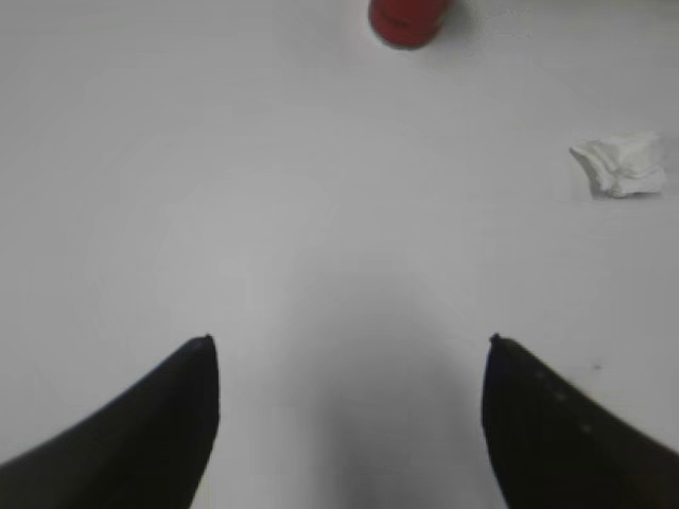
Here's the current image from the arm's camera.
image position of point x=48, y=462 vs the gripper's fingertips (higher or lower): Lower.
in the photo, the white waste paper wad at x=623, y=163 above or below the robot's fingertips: Above.
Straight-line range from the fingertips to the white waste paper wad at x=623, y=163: 31cm.
